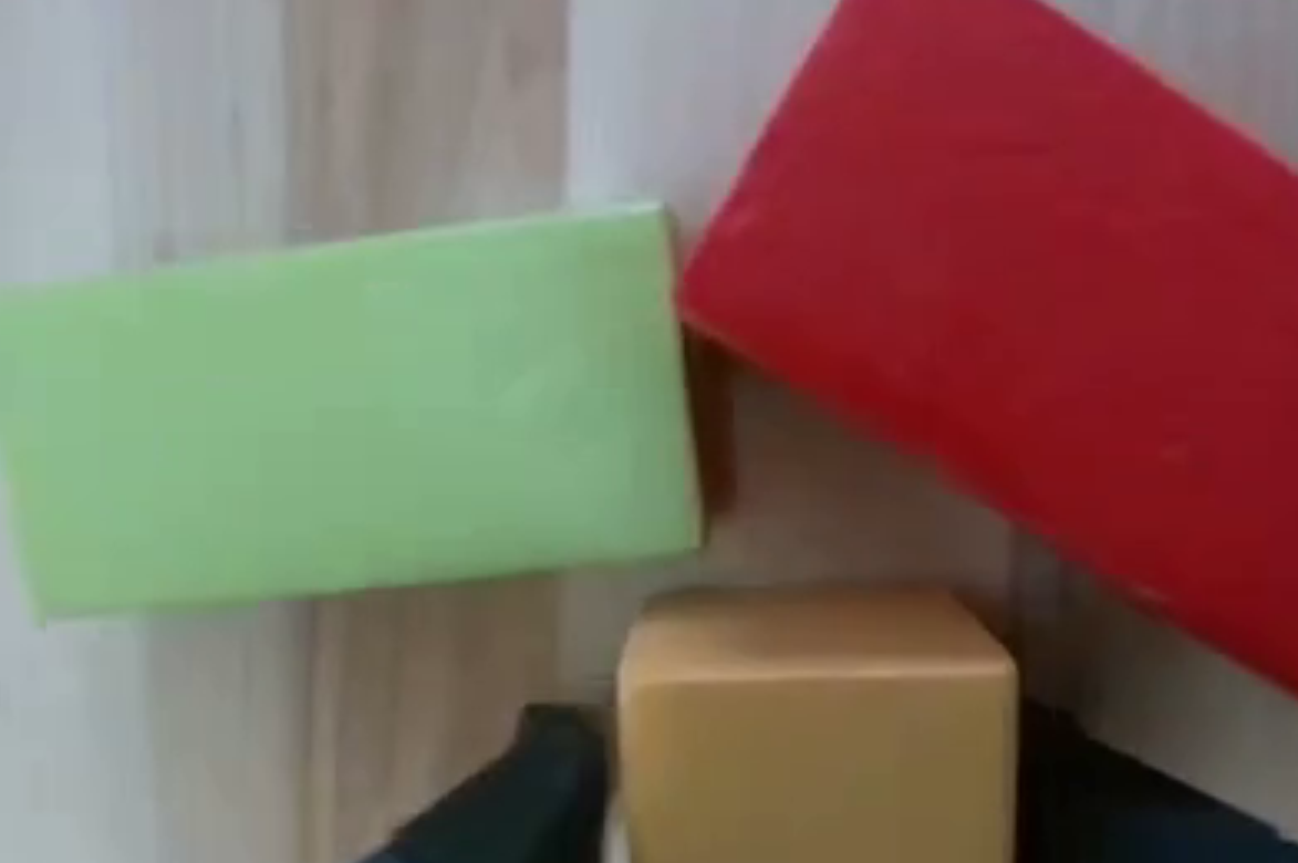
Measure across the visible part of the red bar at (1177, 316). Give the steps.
Real size ≈ 2.8 cm
Edge pixels: (1042, 533), (1276, 159)
Size in pixels = sqrt((1276 - 1042)^2 + (533 - 159)^2) = 441 px
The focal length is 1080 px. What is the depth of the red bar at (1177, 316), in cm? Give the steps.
Distance from the camera = focal length * real size / size in pixels = 1080 * 2.8 / 441 = 6.9 cm
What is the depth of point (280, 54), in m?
0.096
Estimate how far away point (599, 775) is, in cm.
9.1
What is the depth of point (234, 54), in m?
0.096
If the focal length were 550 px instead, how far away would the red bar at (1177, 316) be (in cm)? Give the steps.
Distance from the camera = focal length * real size / size in pixels = 550 * 2.8 / 441 = 3.5 cm
